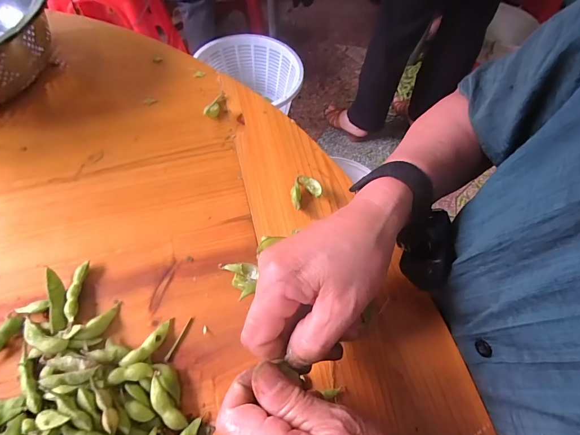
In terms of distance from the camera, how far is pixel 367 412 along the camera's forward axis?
0.238m

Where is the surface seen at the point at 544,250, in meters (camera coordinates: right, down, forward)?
(0.149, 0.019, 0.184)

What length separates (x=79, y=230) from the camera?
0.305 meters

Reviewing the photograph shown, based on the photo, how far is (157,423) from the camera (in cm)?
22.9

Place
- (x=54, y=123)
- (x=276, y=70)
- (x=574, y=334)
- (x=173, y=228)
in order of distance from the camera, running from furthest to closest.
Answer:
(x=276, y=70) > (x=54, y=123) > (x=173, y=228) > (x=574, y=334)

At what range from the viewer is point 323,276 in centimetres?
19.0

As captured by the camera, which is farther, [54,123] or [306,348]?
[54,123]

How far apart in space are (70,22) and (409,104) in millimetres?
1228

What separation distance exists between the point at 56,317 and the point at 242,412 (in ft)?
0.574

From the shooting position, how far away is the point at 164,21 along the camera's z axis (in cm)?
137.4

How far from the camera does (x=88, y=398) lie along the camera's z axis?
22.3cm

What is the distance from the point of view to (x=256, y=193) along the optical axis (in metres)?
0.325

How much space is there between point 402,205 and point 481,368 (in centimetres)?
13.4

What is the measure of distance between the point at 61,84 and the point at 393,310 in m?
0.443

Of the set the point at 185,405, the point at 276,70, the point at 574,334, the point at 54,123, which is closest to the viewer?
the point at 574,334

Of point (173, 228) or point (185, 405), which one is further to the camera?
point (173, 228)

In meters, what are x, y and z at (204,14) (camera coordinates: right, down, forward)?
(-0.298, -0.719, 1.177)

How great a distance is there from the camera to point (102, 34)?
43.5 cm

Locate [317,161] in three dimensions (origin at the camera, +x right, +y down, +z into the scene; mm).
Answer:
(30, -59, 344)

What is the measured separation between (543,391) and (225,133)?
339mm

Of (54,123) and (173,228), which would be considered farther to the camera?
(54,123)

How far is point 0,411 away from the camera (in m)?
0.230

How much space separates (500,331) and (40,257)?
36.4cm
